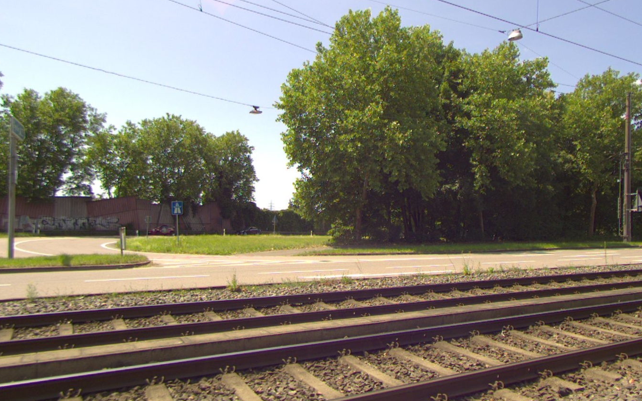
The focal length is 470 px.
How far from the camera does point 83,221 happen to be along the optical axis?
57.9 metres

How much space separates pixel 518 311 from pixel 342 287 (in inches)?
135

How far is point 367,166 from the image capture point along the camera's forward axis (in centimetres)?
2887

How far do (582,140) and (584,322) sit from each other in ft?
126

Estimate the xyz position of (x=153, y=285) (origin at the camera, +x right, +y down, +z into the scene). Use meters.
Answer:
(-3.49, 1.71, 9.77)

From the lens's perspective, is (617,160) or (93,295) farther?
(617,160)

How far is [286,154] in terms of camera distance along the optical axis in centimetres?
3618

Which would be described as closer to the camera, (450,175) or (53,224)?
(450,175)

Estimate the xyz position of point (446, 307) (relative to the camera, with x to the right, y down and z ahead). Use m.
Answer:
(1.89, 1.54, 6.99)

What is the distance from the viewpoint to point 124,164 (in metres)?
61.5

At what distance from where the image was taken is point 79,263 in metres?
14.4

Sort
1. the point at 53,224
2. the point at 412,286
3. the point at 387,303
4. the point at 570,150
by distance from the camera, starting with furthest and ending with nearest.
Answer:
the point at 53,224
the point at 570,150
the point at 412,286
the point at 387,303

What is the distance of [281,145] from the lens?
36335 millimetres

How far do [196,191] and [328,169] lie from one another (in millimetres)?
45735

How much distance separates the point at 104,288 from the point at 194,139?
63.2m

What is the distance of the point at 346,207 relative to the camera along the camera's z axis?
3420 cm

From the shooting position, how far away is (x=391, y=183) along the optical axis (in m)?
34.7

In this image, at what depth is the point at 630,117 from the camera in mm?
39928

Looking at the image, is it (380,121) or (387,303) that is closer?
(387,303)

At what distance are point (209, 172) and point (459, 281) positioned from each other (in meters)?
66.7

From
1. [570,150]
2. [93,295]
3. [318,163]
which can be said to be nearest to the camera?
[93,295]

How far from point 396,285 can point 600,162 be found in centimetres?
3854

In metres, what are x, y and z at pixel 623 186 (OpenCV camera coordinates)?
(24.31, -1.05, 37.52)
